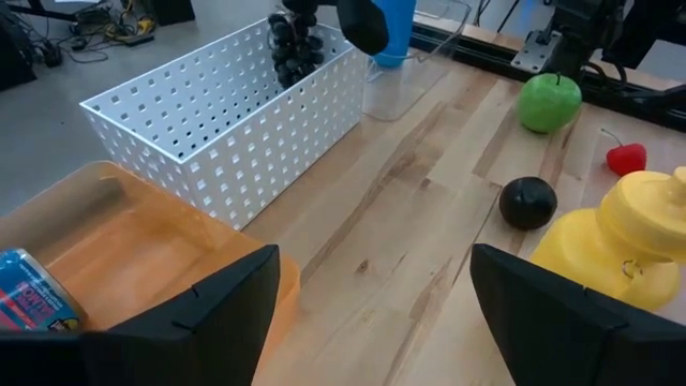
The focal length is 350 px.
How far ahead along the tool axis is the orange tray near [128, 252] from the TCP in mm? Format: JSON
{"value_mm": 211}
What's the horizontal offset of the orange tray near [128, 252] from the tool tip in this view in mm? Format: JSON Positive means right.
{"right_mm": -232}
